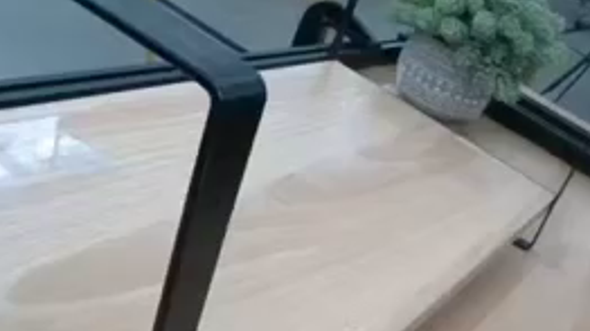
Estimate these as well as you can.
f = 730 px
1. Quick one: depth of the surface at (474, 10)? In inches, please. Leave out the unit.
24
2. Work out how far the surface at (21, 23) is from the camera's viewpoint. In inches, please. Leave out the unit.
101
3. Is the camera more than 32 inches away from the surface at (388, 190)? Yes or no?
no
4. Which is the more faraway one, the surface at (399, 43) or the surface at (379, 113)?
surface at (399, 43)
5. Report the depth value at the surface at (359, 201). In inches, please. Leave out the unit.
15
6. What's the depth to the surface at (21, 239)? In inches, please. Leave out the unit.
11
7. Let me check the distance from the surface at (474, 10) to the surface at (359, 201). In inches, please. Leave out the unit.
12
